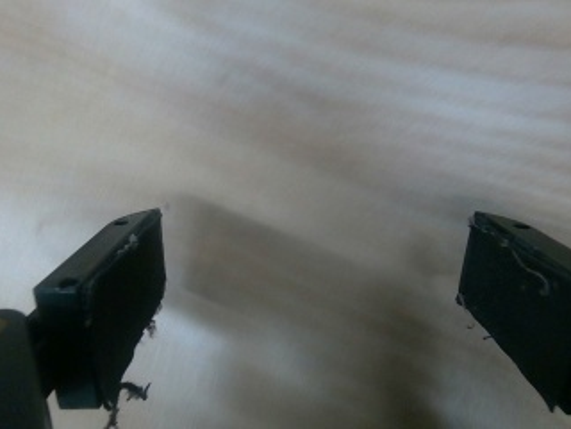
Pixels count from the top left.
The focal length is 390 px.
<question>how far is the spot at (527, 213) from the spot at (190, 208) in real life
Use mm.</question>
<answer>98 mm</answer>
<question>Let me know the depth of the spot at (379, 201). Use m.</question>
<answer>0.114 m</answer>
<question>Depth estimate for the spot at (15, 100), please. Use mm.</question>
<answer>116 mm</answer>
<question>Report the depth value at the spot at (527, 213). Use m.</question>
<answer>0.114 m</answer>
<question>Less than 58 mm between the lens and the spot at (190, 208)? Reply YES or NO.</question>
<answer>NO</answer>
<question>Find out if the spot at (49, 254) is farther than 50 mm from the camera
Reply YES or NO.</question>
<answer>YES</answer>
